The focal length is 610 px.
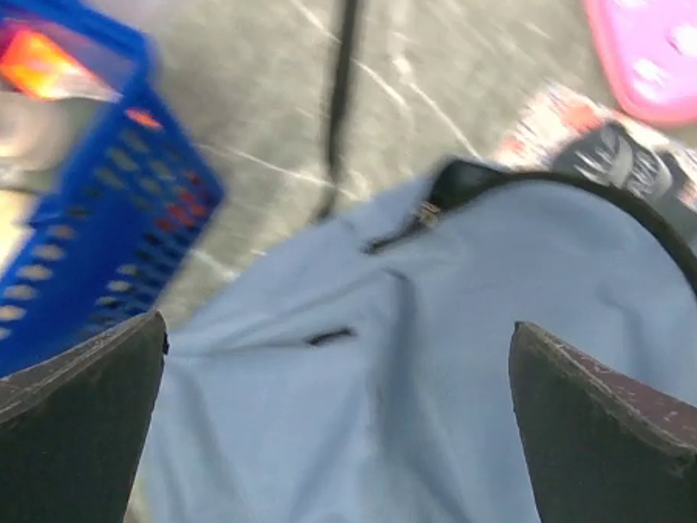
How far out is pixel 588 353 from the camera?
42.3cm

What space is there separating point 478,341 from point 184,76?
0.440m

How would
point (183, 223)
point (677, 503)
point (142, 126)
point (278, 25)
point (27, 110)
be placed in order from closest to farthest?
point (677, 503), point (27, 110), point (142, 126), point (183, 223), point (278, 25)

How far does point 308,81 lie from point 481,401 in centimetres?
37.3

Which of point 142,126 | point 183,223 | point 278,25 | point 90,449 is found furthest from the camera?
point 278,25

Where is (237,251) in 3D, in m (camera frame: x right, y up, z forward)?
(-0.105, 0.010, 0.575)

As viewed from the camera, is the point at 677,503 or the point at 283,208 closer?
the point at 677,503

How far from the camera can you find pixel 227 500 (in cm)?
45.5

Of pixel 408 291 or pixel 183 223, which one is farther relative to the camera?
pixel 183 223

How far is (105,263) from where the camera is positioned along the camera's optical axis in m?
0.472

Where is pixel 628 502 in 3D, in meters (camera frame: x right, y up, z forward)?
(0.038, -0.033, 0.081)

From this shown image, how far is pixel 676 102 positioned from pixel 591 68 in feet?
0.302

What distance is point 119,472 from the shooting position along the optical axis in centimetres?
12.3

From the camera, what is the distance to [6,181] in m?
0.434

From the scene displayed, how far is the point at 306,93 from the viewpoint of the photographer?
61.1 cm

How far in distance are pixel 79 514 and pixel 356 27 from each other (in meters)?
0.591

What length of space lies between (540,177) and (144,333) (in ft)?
1.284

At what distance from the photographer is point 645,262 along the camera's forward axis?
419mm

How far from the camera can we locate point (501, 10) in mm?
584

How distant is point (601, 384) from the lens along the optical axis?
3.88 inches

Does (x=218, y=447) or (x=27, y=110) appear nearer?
(x=27, y=110)

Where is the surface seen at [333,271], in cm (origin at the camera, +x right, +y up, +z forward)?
(-1.2, -0.8, 48.5)

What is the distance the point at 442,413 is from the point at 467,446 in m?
0.025
